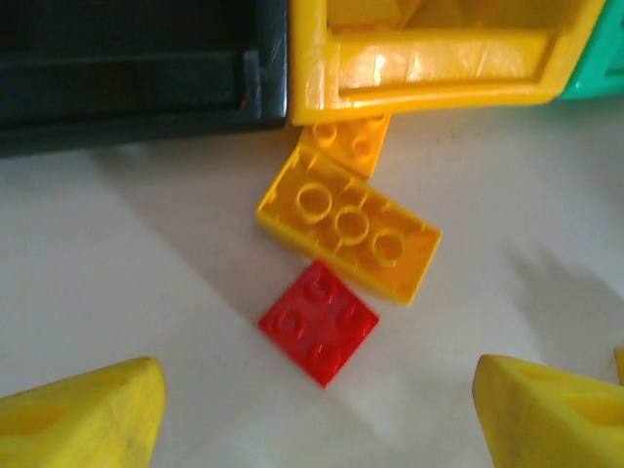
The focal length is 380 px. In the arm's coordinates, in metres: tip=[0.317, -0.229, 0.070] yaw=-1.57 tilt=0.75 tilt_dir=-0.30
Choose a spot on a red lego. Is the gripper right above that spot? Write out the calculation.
Red lego: pixel (317, 322)
Spot straight below the gripper: (292, 366)
Error right in the image ≈ 0.008 m
Error up in the image ≈ 0.014 m
Image right, in the arm's axes = (cos(yaw), sin(yaw)) = (cos(-1.57), sin(-1.57)) = (0.001, -1.000)
Image up, in the arm's axes = (-sin(yaw), cos(yaw)) = (1.000, 0.001)
Move = error right × image right + error up × image up = 0.008 × (0.001, -1.000) + 0.014 × (1.000, 0.001) = (0.014, -0.008) m
Goal = tip + move = (0.317, -0.229) + (0.014, -0.008) = (0.331, -0.237) m
Length of the move = √(0.014² + (-0.008)²) = 0.016 m
Lined up (within 0.02 m)? 0.016 < 0.02, so yes
